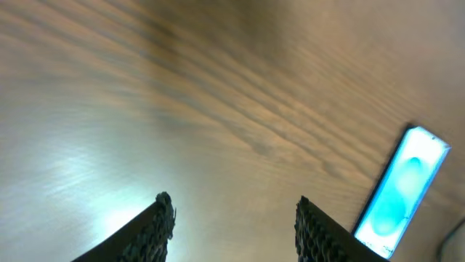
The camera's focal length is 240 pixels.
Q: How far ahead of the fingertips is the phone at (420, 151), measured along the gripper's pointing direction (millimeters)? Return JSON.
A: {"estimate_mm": 170}
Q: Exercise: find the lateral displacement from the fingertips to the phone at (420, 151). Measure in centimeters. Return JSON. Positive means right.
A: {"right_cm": 22}
